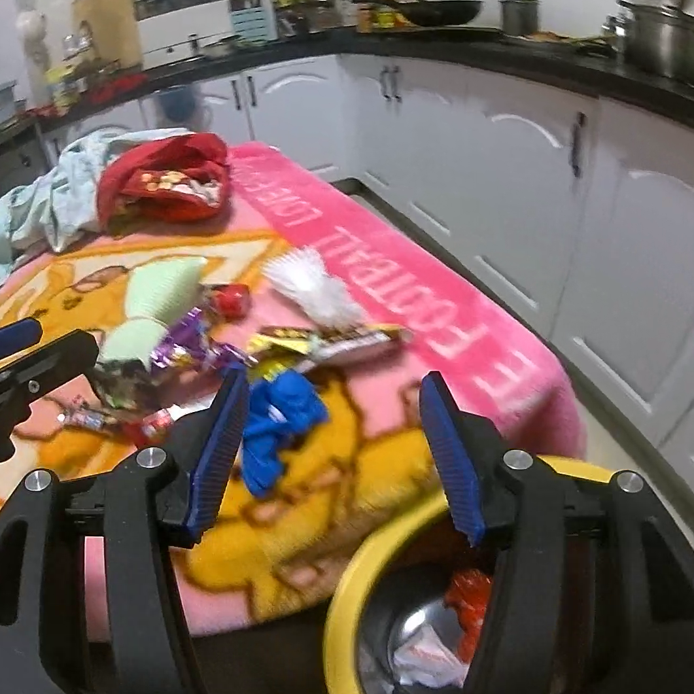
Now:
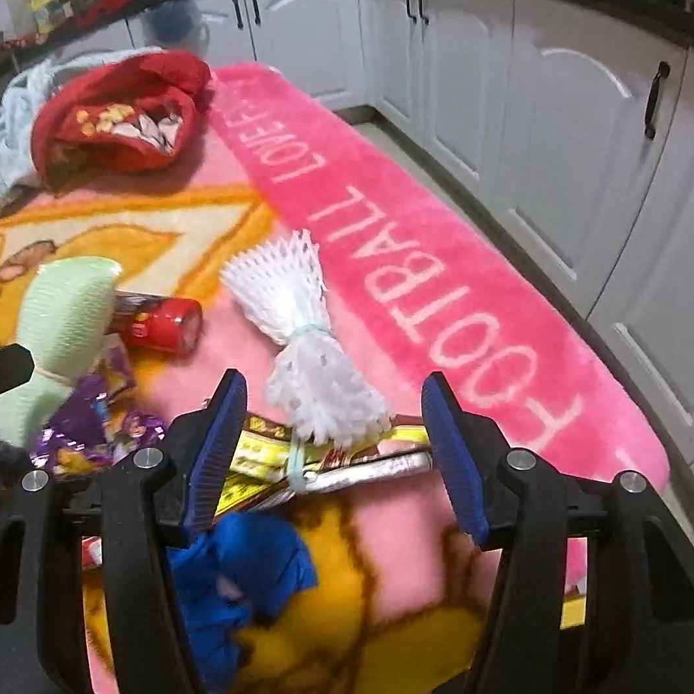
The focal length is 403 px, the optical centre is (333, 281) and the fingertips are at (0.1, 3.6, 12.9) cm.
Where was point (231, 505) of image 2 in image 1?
[279, 368]
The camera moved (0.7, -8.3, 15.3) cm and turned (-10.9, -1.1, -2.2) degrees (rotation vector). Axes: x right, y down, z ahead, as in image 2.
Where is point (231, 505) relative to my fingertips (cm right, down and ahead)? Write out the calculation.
In image 1: (279, 368)
Lens distortion: too large to triangulate
Estimated depth ~ 14.0 cm
Right of the camera ~ -4.1 cm
Down from the camera ~ 9.0 cm
From the fingertips = (right, down, depth) - fingertips = (-4.1, 9.0, 14.0) - (0.1, 3.6, 12.9) = (-4.2, 5.4, 1.1) cm
Between the fingers? no
